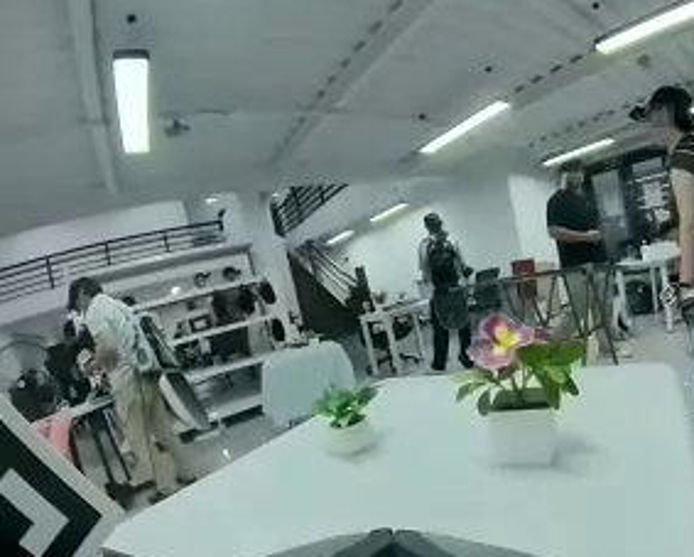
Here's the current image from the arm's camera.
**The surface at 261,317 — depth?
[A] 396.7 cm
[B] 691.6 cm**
[A]

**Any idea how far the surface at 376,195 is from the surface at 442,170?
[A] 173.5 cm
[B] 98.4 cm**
[B]

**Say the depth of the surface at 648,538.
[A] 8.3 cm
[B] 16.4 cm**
[B]

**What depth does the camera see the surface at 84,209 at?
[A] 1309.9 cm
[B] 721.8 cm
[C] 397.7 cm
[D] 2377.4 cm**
[C]

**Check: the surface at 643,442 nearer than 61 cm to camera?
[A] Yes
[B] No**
[A]

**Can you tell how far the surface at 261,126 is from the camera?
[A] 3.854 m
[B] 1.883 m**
[A]

